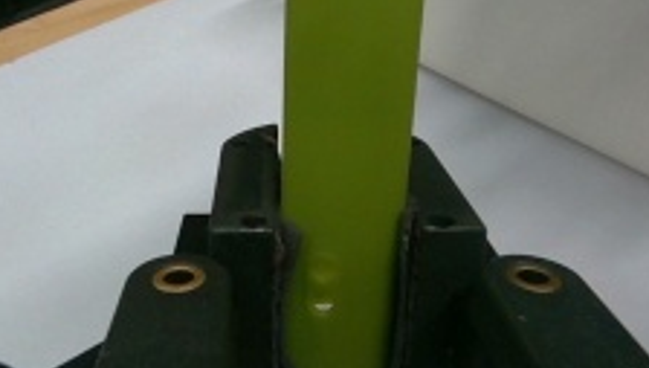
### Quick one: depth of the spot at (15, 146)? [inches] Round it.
13in

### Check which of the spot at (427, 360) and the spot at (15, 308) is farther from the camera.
the spot at (15, 308)

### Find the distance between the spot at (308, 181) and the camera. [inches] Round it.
3in

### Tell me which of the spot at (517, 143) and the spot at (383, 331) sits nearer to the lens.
the spot at (383, 331)

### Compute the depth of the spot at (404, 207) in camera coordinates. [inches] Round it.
3in

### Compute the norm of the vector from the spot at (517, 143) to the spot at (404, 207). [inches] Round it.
9in

